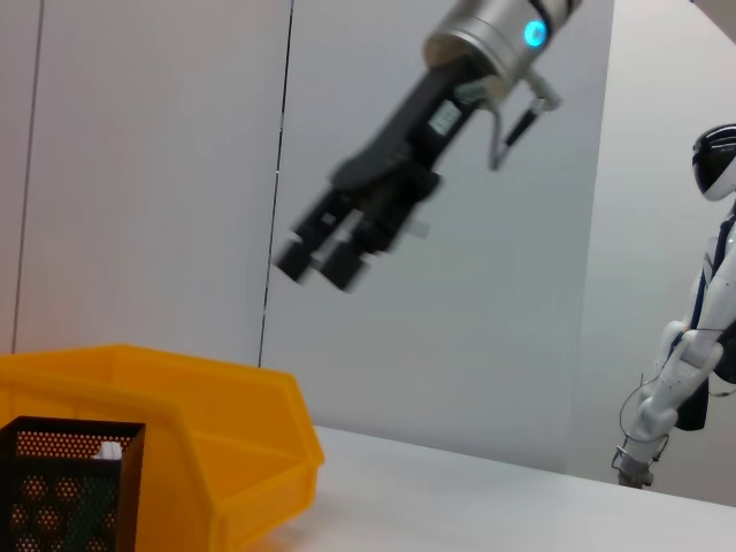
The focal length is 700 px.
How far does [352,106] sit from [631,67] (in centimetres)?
185.0

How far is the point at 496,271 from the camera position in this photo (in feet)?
2.759

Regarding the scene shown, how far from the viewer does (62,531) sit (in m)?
0.344

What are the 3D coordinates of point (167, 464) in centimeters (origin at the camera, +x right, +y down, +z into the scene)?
(-11.9, 11.4, 43.3)

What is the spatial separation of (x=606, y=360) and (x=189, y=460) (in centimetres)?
223.1

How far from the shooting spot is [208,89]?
0.767 meters

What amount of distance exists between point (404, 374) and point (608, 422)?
1.795 m

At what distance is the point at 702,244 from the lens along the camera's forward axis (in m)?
2.355

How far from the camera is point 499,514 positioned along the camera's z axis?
63.6cm

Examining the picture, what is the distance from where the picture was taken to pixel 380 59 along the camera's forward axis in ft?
2.880

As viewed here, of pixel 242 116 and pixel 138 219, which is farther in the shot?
pixel 242 116

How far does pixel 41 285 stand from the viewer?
578 mm

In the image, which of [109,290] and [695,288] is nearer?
[109,290]

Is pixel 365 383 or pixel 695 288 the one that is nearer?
pixel 365 383

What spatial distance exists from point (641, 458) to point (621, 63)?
1.333 metres

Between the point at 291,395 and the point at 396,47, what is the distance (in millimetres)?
509

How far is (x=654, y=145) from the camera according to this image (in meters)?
2.393

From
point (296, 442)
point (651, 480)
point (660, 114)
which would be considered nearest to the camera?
point (296, 442)

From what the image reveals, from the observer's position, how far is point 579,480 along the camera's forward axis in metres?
0.765

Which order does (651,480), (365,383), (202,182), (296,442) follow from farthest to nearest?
(651,480) → (365,383) → (202,182) → (296,442)

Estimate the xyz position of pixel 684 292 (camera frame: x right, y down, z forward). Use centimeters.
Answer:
(108.6, 4.5, 236.9)

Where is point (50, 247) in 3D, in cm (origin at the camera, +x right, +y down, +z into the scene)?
(-25.5, -2.6, 58.2)

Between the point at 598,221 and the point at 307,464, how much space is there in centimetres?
213.0
